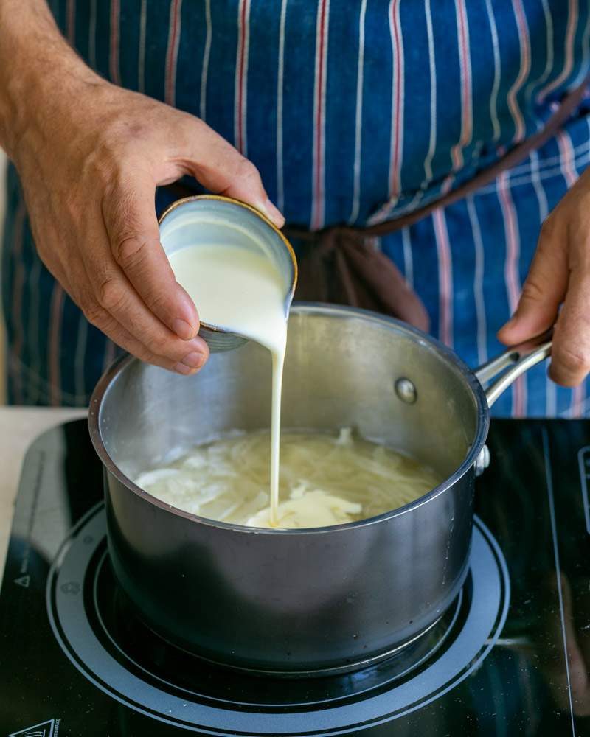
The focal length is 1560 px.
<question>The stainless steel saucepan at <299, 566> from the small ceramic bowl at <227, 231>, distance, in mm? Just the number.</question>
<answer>184</answer>
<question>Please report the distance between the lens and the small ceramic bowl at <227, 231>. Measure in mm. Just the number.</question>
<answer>737</answer>
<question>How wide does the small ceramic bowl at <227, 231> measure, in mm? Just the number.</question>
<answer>69</answer>
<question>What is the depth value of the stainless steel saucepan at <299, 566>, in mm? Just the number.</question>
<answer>628</answer>
